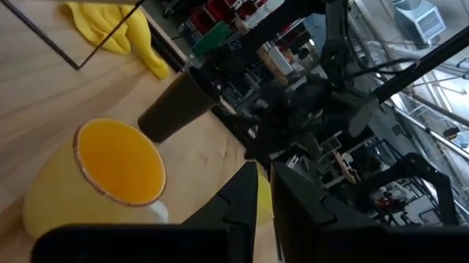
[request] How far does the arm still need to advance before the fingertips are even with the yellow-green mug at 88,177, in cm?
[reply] 5.3 cm or so.
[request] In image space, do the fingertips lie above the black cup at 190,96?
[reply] No.
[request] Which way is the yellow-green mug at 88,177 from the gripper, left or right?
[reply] Left, as far as I can tell.
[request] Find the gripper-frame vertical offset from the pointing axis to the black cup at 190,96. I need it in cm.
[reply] Shift 3.2 cm down.
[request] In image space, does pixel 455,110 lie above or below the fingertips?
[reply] Pixel 455,110 appears above the fingertips in the picture.
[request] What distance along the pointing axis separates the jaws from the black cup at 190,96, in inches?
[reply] 11.4 in from the fingertips.
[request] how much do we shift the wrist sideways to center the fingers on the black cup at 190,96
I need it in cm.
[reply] Looks like 9.1 cm left.
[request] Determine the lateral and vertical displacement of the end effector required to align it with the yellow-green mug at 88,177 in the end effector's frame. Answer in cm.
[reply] It's 11.4 cm left and 3.4 cm down.
